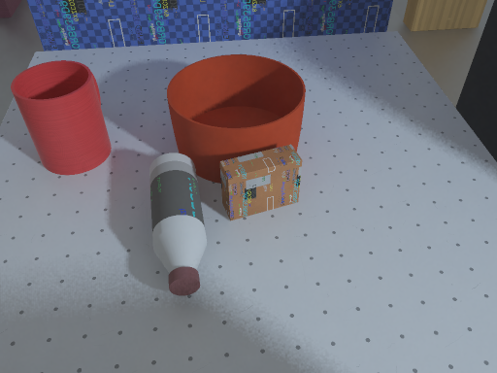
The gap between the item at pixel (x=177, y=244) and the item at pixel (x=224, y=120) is 1.0 centimeters.
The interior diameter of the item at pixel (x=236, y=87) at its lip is 17.0 centimeters.
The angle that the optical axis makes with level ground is 44 degrees.
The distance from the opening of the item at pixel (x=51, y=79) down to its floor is 11.2 centimeters.
